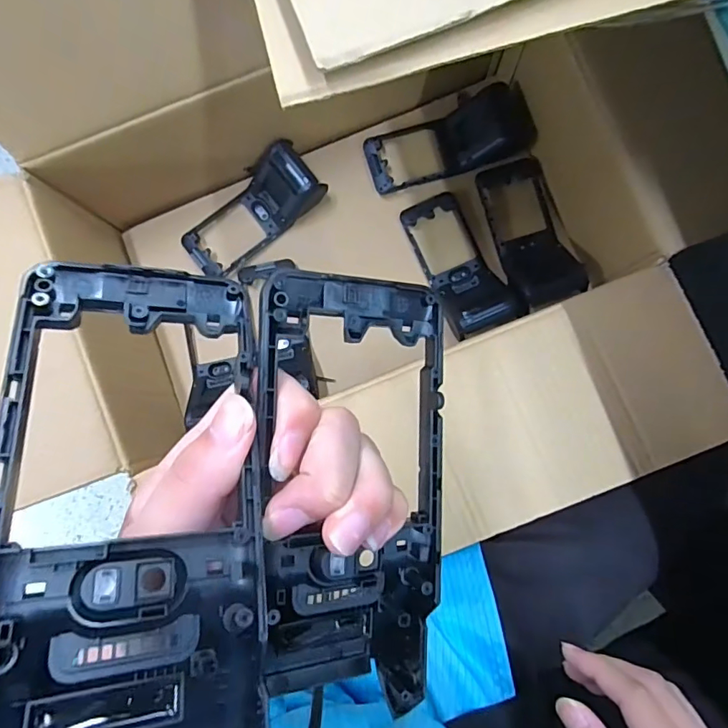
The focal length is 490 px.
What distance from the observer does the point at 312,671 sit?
0.218m

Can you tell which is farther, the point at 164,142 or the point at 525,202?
the point at 525,202

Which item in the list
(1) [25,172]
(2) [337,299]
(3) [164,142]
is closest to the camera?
(2) [337,299]

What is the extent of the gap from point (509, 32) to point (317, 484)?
226 mm

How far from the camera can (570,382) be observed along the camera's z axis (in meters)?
0.418

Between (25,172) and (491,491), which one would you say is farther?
(25,172)

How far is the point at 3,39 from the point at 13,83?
3.4cm

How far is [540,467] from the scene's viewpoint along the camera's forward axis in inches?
16.32

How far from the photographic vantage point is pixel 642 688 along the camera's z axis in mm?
260

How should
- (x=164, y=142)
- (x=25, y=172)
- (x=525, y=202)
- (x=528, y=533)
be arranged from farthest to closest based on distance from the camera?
(x=525, y=202), (x=164, y=142), (x=25, y=172), (x=528, y=533)

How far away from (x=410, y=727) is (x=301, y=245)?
19.41 inches

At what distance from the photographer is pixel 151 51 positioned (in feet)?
1.411

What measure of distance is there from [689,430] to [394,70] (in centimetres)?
36.3

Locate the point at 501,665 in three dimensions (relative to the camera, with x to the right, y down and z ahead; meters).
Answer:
(0.102, 0.223, 0.359)

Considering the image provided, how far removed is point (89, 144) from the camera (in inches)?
18.80

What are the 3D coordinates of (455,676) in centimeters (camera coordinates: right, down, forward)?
(6.5, 22.3, 34.7)

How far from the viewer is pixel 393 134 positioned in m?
0.603

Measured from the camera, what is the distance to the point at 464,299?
1.821 feet

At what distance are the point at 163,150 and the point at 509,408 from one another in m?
0.449

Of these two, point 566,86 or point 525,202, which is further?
point 525,202

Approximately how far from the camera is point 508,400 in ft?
1.389

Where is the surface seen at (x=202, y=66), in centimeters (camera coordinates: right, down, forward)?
(-14.7, -27.1, 44.3)

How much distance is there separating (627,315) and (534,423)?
0.401 feet
